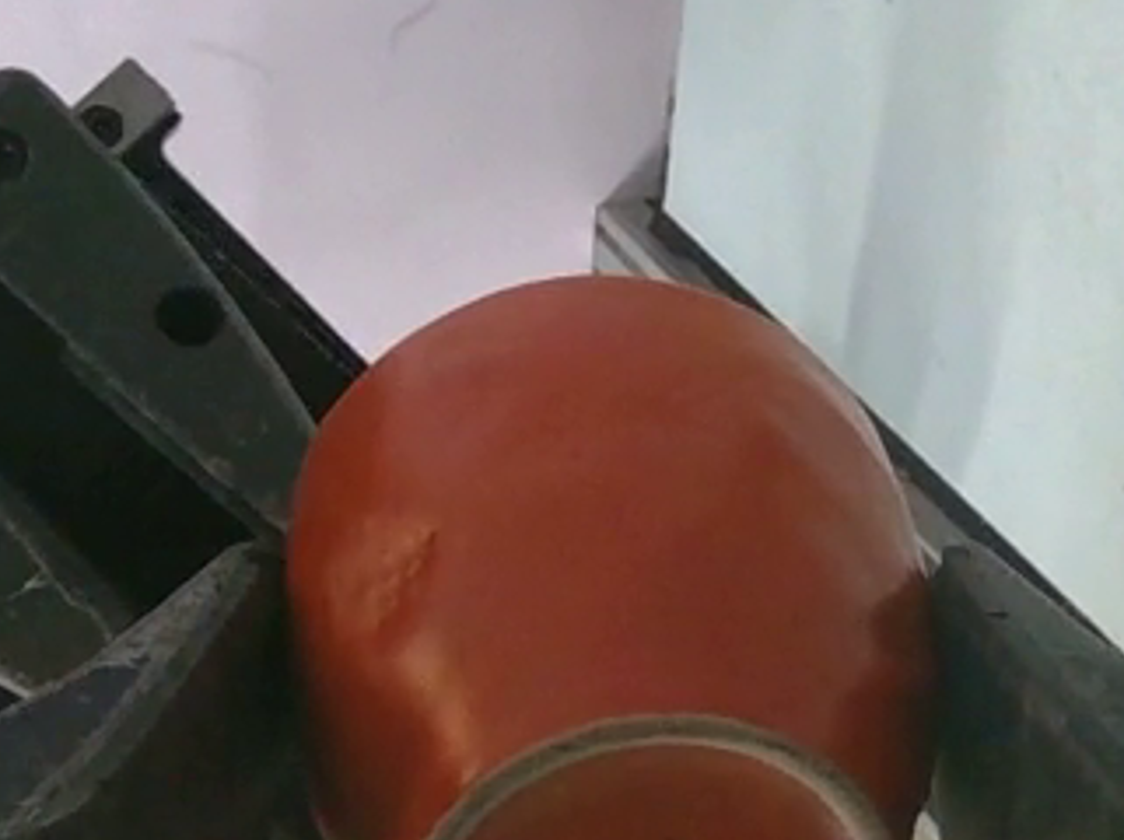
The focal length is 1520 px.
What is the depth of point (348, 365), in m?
0.223
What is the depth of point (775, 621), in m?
0.114
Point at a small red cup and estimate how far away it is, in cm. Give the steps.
Pixel: (600, 540)
Endpoints: (309, 737), (930, 652)
Size in pixels = √((930 - 309)² + (737 - 652)²) = 627 px
Real size ≈ 5.1 cm
Distance from the camera = focal length × real size / size in pixels = 1520 × 5.1 / 627 = 12.4 cm
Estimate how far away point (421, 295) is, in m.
0.875
